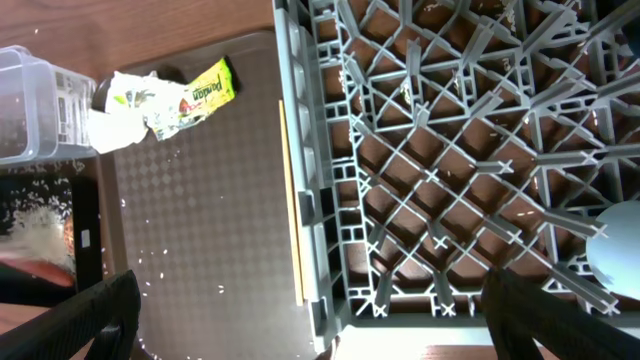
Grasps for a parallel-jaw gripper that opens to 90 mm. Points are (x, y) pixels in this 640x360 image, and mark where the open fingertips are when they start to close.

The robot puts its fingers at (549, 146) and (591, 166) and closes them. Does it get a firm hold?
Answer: Yes

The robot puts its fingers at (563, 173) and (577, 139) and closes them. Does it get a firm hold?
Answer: Yes

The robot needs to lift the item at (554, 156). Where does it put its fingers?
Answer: [[569, 177], [587, 140]]

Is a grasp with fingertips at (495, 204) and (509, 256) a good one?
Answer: Yes

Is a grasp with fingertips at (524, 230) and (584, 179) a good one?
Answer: No

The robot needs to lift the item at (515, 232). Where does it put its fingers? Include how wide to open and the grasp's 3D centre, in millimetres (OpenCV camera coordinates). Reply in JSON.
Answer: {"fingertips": [[500, 210], [506, 248]], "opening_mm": 33, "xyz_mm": [158, 44, 274]}

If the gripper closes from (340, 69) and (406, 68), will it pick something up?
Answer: No

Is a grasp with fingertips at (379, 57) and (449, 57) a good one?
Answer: Yes

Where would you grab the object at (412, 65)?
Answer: [[394, 58], [433, 58]]

